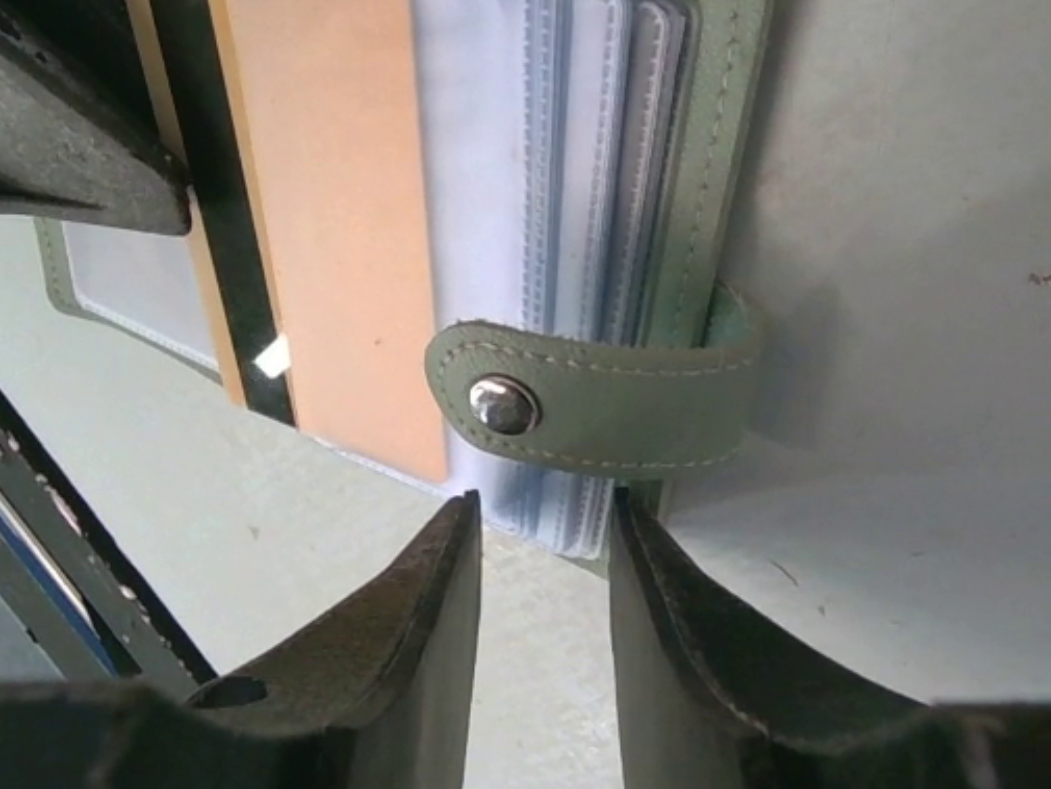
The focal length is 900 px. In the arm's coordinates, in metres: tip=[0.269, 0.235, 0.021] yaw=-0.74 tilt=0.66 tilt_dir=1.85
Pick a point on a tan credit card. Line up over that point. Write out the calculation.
Tan credit card: pixel (271, 26)
Where the gripper would land: (543, 514)
Error right in the image ≈ -0.041 m
Error up in the image ≈ 0.073 m
Image right, in the arm's axes = (cos(yaw), sin(yaw)) = (cos(-0.74), sin(-0.74)) = (0.738, -0.674)
Image up, in the arm's axes = (-sin(yaw), cos(yaw)) = (0.674, 0.738)
Move = error right × image right + error up × image up = -0.041 × (0.738, -0.674) + 0.073 × (0.674, 0.738) = (0.019, 0.082) m
New position = tip + move = (0.269, 0.235) + (0.019, 0.082) = (0.288, 0.317) m
Length of the move = √(0.019² + 0.082²) = 0.084 m
Lined up already (within 0.02 m)? 0.084 ≥ 0.02, so no
